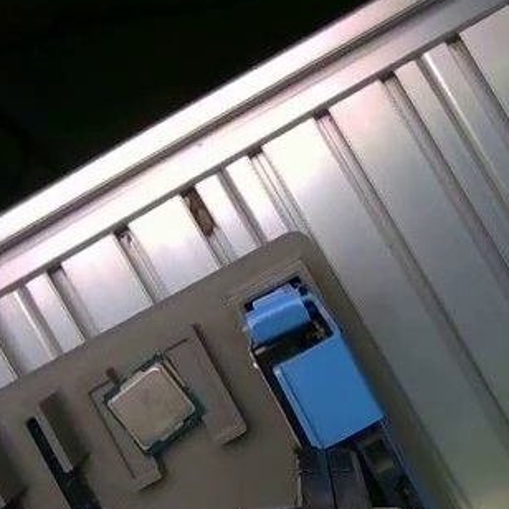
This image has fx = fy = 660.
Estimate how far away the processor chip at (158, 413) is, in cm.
31.6
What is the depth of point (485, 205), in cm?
33.9
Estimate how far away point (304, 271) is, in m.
0.313
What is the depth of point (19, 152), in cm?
114.5
